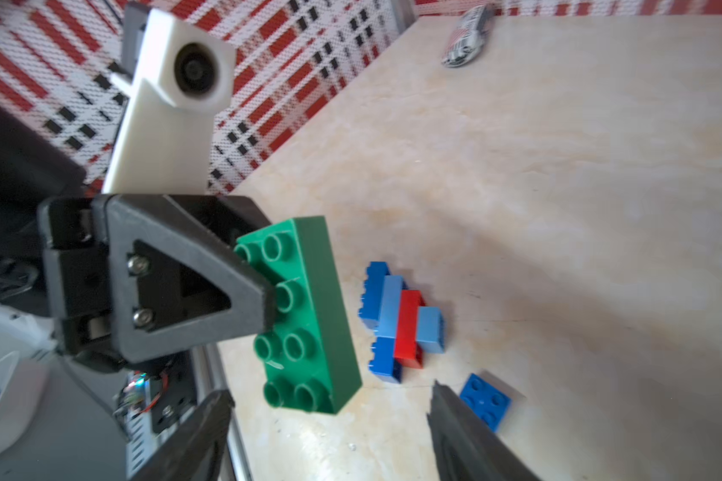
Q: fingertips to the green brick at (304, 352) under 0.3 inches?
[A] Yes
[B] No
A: B
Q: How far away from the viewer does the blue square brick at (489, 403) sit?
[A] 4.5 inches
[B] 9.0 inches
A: B
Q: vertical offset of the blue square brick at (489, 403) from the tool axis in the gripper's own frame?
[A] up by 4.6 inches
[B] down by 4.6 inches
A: B
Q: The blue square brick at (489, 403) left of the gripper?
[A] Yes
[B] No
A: B
